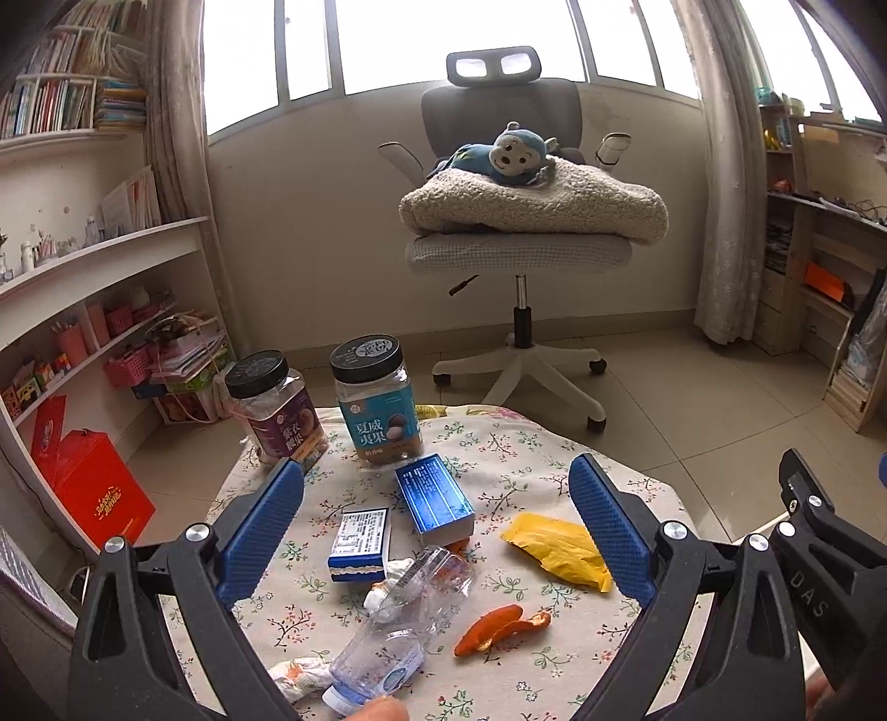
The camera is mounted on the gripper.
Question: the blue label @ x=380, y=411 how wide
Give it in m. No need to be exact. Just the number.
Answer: 0.09

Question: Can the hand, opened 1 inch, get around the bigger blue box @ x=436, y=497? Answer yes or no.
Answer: No.

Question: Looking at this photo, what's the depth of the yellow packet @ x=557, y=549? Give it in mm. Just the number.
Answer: 289

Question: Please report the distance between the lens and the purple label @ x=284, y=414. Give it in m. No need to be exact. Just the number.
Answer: 0.42

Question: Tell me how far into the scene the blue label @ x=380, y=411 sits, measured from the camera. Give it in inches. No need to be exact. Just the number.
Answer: 16

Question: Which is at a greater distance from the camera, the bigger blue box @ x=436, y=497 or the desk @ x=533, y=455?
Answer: desk

